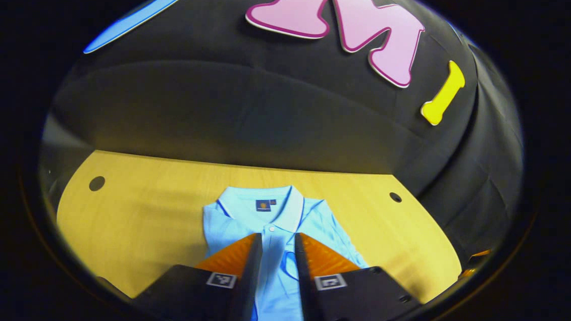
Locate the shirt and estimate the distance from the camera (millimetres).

<275, 230>, 239 millimeters

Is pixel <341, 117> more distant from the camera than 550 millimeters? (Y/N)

N

